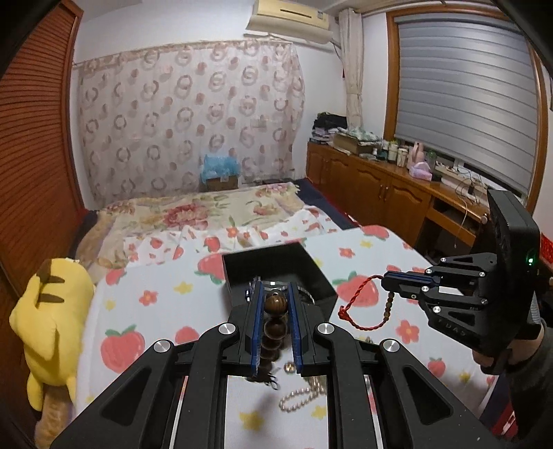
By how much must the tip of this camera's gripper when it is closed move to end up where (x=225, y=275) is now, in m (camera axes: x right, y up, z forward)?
(-0.069, -0.020, 0.149)

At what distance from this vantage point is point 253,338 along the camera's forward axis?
7.5 centimetres

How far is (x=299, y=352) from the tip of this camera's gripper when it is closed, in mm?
62

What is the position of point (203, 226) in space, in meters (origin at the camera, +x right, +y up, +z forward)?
(-0.369, 0.042, 1.027)

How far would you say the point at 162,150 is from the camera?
66.17 inches

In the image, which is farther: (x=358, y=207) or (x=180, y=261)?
(x=358, y=207)

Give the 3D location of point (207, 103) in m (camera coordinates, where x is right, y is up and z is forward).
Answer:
(-0.642, 1.234, 1.633)

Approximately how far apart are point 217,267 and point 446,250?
1.654 meters

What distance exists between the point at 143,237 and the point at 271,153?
1.578 m

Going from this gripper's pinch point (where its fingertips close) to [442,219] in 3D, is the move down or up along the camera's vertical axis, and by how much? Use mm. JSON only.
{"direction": "up", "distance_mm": 130}

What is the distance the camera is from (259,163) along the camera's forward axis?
2117 mm

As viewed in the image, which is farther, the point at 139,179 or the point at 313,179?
the point at 313,179

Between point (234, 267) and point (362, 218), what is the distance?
1.590 meters

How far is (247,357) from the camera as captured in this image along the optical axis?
6.8cm

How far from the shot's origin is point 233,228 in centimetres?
94.9

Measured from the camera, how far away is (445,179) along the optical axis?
1.218 meters

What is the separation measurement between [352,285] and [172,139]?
1.985 meters

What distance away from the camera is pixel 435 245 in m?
1.361

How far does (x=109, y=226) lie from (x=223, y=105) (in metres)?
1.499

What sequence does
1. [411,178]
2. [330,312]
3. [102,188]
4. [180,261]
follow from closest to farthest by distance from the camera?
[330,312] → [180,261] → [411,178] → [102,188]

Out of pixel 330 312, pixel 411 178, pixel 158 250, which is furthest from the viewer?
pixel 411 178

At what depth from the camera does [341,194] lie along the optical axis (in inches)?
74.78

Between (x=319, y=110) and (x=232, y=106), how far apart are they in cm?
96.6

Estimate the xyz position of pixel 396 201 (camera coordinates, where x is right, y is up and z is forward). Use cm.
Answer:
(85.0, 23.6, 132.1)

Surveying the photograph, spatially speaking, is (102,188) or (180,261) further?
(102,188)

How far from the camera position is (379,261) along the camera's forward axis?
400 millimetres

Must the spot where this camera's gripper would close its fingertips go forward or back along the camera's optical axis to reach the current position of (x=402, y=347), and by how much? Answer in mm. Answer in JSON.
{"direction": "back", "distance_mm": 69}
